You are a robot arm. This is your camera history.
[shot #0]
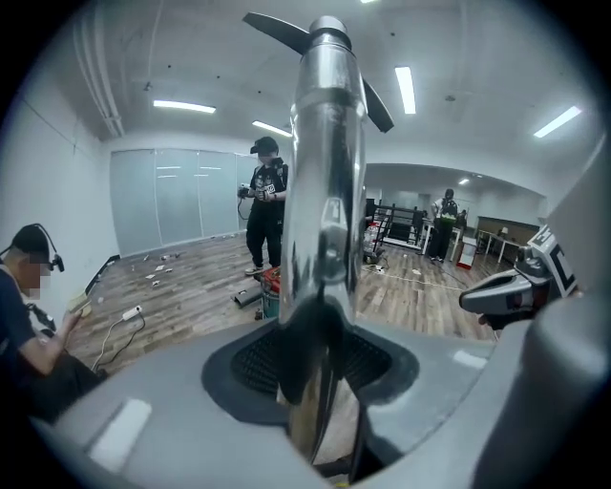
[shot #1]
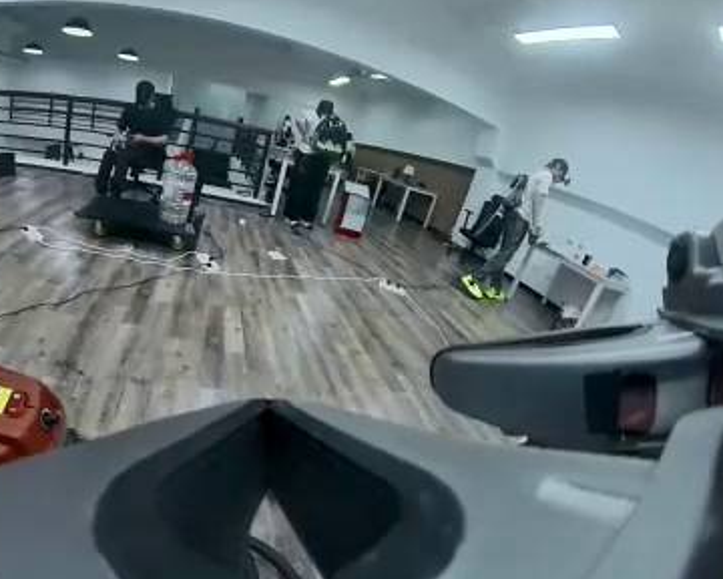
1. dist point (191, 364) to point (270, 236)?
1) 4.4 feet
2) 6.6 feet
2
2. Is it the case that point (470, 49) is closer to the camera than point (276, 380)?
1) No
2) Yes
1
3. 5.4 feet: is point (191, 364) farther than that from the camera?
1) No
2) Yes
1
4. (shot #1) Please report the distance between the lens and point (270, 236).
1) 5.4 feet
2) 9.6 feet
2
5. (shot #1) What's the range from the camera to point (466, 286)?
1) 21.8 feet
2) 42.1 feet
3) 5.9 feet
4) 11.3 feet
4
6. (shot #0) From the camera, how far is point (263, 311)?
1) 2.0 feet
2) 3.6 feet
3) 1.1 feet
2
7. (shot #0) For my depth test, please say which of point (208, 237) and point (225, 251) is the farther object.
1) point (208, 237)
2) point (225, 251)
1
